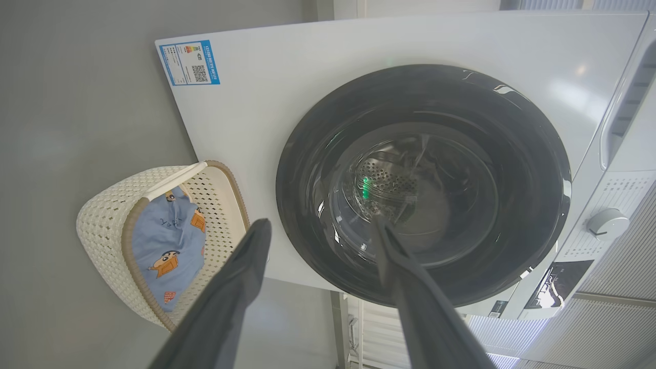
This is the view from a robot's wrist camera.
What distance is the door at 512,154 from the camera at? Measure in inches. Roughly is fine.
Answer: Maybe 13 inches.
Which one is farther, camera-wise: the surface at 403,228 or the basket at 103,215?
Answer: The surface at 403,228 lies farther out.
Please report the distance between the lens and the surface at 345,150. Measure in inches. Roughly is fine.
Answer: Its depth is about 17 inches.
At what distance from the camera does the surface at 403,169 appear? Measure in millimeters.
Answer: 469 millimeters or so.
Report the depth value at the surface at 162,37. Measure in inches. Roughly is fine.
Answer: About 18 inches from the camera.
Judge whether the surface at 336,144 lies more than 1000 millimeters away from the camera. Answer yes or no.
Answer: no
